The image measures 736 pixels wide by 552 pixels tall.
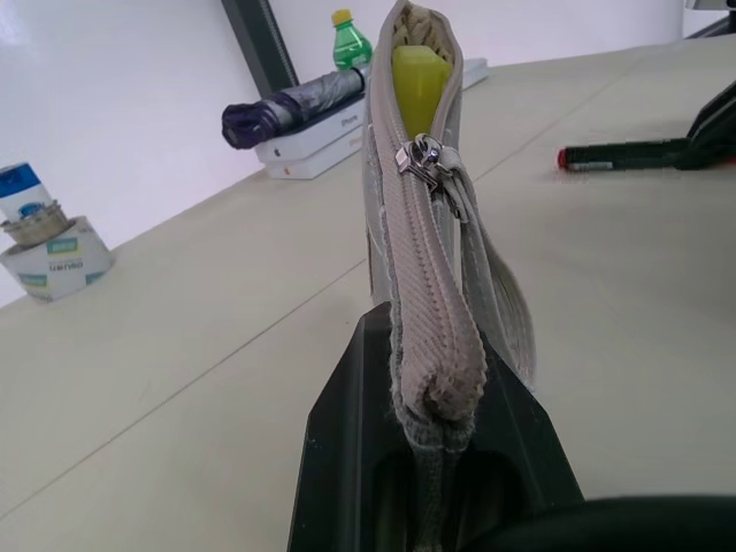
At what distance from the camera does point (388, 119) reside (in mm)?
105

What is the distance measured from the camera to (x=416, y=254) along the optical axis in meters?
0.072

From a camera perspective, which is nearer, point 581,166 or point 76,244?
point 581,166

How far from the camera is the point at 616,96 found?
44.6 centimetres

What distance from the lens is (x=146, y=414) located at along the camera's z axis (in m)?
0.260

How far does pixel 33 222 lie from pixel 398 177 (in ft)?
1.679

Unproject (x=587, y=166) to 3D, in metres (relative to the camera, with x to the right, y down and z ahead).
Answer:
(0.165, -0.084, 0.336)

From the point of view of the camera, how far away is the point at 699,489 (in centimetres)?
13.0

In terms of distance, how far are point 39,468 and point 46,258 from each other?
0.972ft

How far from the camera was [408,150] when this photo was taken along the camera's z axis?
0.092m

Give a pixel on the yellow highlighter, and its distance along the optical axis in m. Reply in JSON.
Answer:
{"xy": [418, 78], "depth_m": 0.124}

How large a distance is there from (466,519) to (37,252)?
1.765 ft

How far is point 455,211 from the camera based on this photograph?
9.2cm

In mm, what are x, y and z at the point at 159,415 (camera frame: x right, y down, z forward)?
(-116, 77, 255)

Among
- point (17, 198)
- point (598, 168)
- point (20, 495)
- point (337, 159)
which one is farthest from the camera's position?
point (337, 159)

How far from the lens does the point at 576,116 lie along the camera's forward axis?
43.4 centimetres

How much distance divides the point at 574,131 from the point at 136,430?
0.410 meters

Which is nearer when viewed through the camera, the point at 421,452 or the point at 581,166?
the point at 421,452
